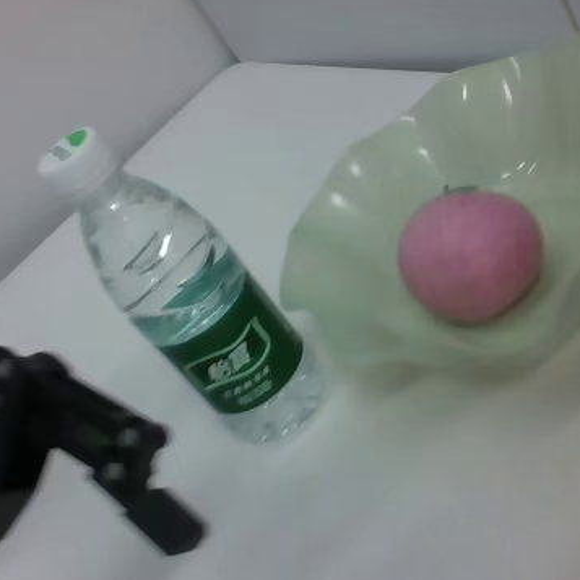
Operator: Does a 13 cm opening suffice to grasp the bottle at (186, 304) across its width?
Robot: Yes
Operator: The length of the bottle at (186, 304) is what? Report lengths in centimeters. Digits only.
Robot: 18.0
